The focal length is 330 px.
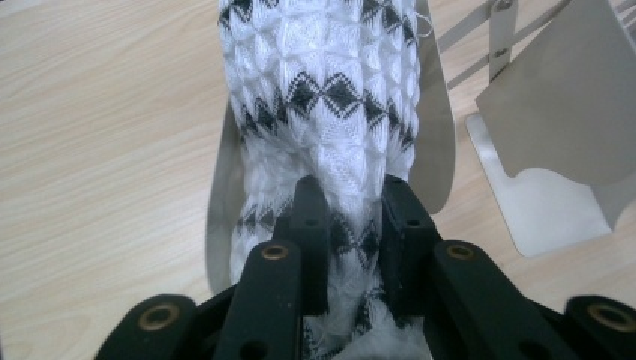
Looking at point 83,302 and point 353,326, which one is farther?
point 83,302

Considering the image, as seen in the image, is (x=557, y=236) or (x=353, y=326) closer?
(x=353, y=326)

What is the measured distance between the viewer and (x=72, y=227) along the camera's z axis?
0.937 feet

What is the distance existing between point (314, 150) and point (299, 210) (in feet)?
0.06

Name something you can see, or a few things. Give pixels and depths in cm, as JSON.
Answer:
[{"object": "sock", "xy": [323, 75], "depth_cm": 8.6}]

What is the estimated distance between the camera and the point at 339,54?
0.288 feet

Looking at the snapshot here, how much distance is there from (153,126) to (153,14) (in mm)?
125

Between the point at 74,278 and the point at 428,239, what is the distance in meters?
0.32

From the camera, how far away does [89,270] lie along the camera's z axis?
27.7 centimetres

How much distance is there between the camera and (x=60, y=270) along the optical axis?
0.28 meters

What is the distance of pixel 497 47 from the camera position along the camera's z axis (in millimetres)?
213

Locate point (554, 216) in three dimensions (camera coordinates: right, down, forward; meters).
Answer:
(0.209, 0.032, 0.286)

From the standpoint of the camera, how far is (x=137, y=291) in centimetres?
27.3

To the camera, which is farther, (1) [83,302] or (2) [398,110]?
(1) [83,302]

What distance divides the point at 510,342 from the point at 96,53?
0.40 m

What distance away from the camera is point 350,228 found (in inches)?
3.43

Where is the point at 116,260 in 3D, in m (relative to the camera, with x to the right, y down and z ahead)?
(-0.174, 0.069, 0.279)

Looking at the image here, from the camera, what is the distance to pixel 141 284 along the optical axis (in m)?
0.28
